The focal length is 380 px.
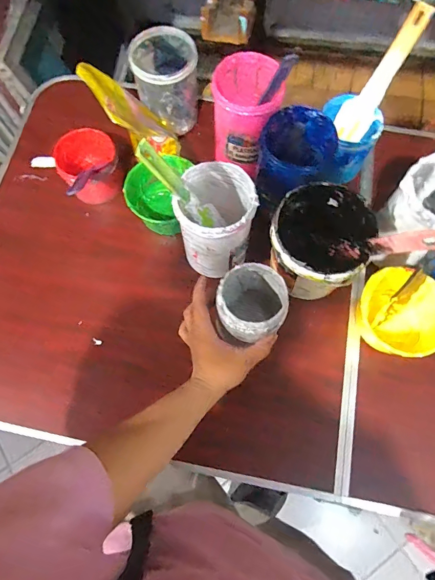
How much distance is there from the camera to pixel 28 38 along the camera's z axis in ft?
3.028

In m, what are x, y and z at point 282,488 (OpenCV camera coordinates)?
(0.084, 0.255, 0.488)

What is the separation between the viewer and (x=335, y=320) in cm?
54.1

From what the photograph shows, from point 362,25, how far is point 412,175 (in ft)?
3.787

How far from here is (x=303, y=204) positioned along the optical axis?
521 millimetres

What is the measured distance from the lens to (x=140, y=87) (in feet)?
1.870

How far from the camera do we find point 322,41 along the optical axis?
4.380 feet

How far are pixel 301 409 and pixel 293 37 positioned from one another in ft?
4.375

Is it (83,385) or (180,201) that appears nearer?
(180,201)

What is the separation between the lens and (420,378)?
1.771ft

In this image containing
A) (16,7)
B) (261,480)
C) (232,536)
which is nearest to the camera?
(232,536)

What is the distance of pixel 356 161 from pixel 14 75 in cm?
83.9

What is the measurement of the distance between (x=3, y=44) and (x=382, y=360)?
1019 mm

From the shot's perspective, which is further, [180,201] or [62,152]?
[62,152]

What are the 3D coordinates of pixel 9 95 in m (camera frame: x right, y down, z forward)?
(-0.502, -0.470, 0.917)

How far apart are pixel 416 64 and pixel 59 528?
1.692 metres

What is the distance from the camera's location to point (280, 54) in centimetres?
139.2

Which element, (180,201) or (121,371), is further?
(121,371)

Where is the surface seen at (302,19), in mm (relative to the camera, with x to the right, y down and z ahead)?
(288, -920, 1289)

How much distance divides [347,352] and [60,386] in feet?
1.303

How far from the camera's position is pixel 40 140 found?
65.3 centimetres

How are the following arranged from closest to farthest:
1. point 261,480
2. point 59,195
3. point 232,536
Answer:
point 232,536, point 261,480, point 59,195

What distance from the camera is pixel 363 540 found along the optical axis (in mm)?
1047
